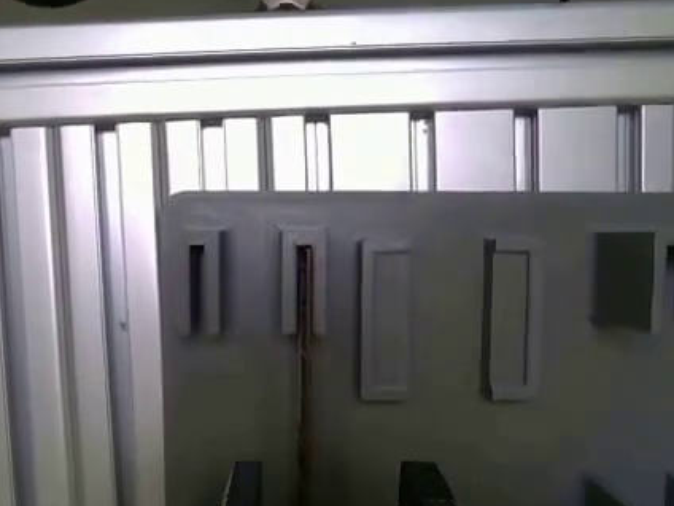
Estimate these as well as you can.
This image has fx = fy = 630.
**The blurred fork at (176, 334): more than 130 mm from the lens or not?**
not in this picture

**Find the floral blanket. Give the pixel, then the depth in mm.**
no floral blanket visible

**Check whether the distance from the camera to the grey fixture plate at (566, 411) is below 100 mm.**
no

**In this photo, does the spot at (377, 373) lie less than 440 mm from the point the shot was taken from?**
yes

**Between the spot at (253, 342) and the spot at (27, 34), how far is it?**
~142 mm

